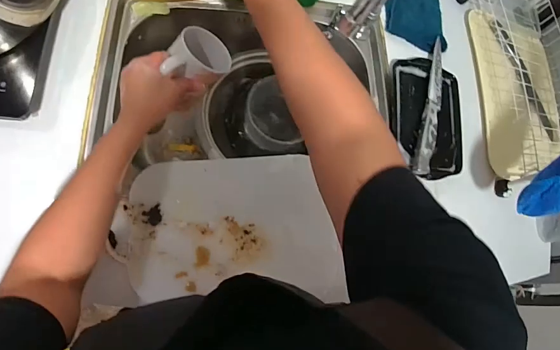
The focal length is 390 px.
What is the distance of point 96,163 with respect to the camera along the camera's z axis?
14.66 inches

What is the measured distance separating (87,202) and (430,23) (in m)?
0.651

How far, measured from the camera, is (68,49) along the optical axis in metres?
0.497

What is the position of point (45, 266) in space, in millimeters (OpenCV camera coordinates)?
(-211, 96, 311)

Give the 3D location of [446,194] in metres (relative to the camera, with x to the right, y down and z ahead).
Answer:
(0.280, 0.043, 0.609)

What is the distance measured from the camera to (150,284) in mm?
468

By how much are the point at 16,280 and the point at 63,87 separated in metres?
0.313

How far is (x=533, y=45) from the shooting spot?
72.0cm

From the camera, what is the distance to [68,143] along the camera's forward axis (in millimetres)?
474

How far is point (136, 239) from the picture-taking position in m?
0.473

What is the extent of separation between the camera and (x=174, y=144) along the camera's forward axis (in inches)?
27.39

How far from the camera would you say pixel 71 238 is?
33.2cm

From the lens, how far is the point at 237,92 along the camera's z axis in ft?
2.304

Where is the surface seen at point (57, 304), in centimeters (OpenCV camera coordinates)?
(-18.6, 12.6, 29.4)
